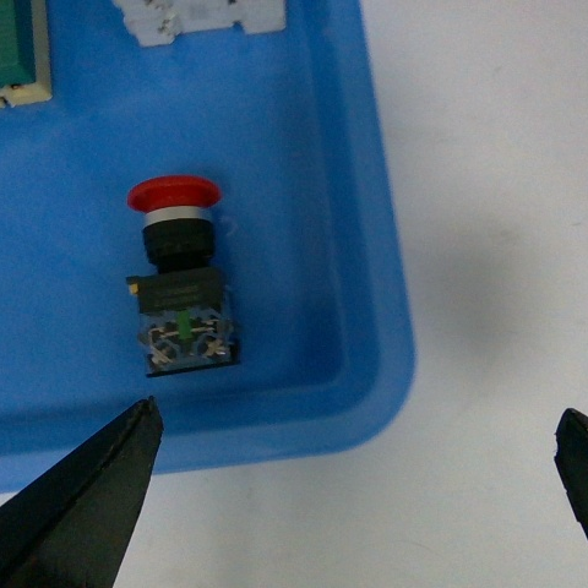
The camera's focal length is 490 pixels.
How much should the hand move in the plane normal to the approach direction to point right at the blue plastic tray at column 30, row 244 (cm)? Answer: Shift 13.7 centimetres left and 2.1 centimetres down.
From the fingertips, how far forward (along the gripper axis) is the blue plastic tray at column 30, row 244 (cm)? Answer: Roughly 13.2 centimetres ahead of the tips.
